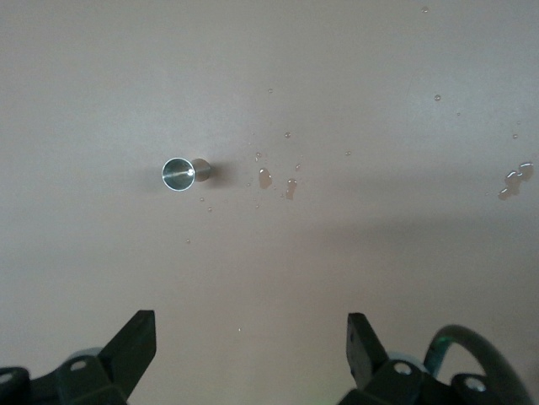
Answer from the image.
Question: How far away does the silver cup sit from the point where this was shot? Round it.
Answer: Approximately 49 cm.

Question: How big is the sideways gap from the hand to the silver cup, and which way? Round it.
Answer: Roughly 13 cm to the left for the silver cup.

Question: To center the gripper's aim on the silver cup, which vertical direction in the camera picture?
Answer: The gripper should go up.

